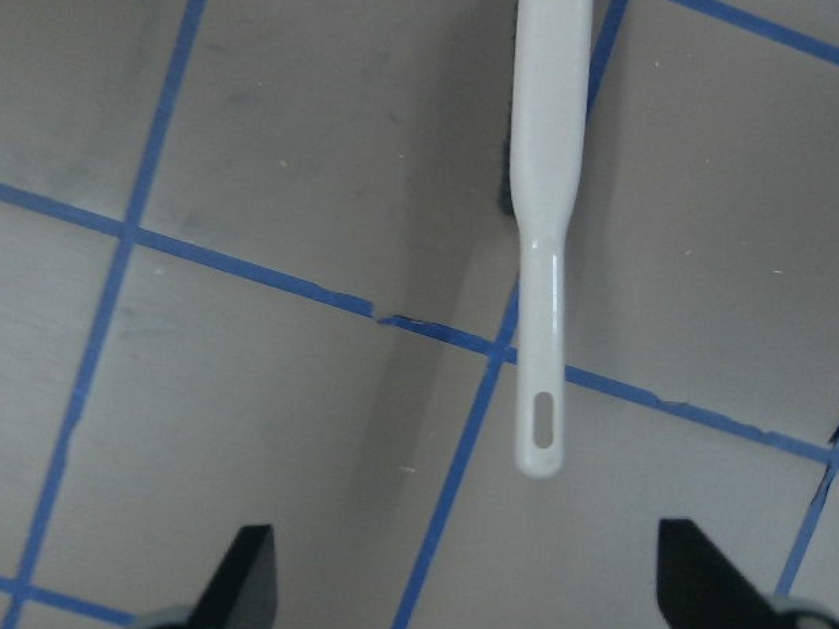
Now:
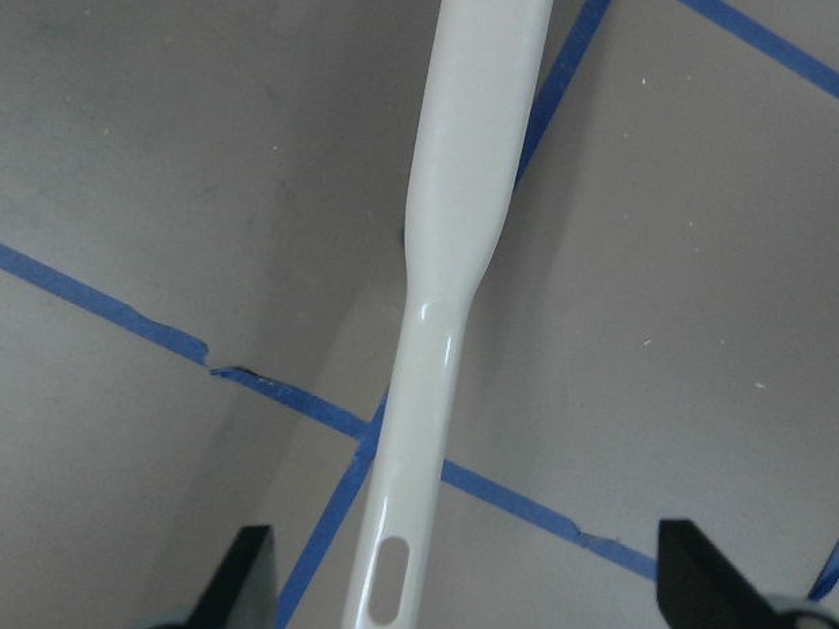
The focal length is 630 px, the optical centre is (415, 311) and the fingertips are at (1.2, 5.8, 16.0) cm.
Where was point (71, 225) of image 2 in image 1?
[267, 233]
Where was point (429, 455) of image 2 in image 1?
[556, 341]
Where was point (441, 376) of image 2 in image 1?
[554, 285]
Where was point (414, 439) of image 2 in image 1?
[544, 332]
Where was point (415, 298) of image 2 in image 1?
[526, 238]
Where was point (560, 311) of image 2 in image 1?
[621, 237]
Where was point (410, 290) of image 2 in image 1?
[521, 233]
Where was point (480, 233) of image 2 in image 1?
[566, 183]
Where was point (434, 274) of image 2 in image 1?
[538, 217]
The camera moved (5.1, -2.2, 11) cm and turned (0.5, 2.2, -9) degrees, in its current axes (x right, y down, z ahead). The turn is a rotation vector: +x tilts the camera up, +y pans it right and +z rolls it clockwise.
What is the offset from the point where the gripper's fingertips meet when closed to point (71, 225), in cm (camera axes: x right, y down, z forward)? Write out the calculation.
Same point in image 1: (267, 233)
Lens distortion: small
With the camera's turn undone = (267, 233) rotated by (-0.5, -2.2, 9) degrees = (255, 214)
Disparity in x = 255 - 71 = 184 px
Pixels from centre = 255 - 415 = -160 px
Depth = (focal length * move right - pixels from centre * move ahead) / disparity = (630 * 5.1 - (-160) * 11) / 184 = (3213 - (-1760)) / 184 = 4973 / 184 = 27.0 cm
Right of the camera = (x - centre x) * depth / focal length = (71 - 415) * 27.0 / 630 = -14.7 cm
Down from the camera = (y - centre y) * depth / focal length = (225 - 311) * 27.0 / 630 = -3.7 cm
From the fingertips = (right, down, depth) - fingertips = (-14.7, -3.7, 27.0) - (1.2, 5.8, 16.0) = (-15.9, -9.5, 11.0) cm
Would closing now pinch that exact spot? no
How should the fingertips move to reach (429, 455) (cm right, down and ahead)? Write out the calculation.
Same point in image 1: (556, 341)
Lens distortion: small
With the camera's turn undone = (556, 341) rotated by (-0.5, -2.2, 9) degrees = (524, 366)
Disparity in x = 524 - 429 = 95 px
Pixels from centre = 524 - 415 = 109 px
Depth = (focal length * move right - pixels from centre * move ahead) / disparity = (630 * 5.1 - 109 * 11) / 95 = (3213 - 1199) / 95 = 2014 / 95 = 21.2 cm
Right of the camera = (x - centre x) * depth / focal length = (429 - 415) * 21.2 / 630 = 0.5 cm
Down from the camera = (y - centre y) * depth / focal length = (455 - 311) * 21.2 / 630 = 4.8 cm
From the fingertips = (right, down, depth) - fingertips = (0.5, 4.8, 21.2) - (1.2, 5.8, 16.0) = (-0.7, -1.0, 5.2) cm
Would closing now pinch that exact spot? no
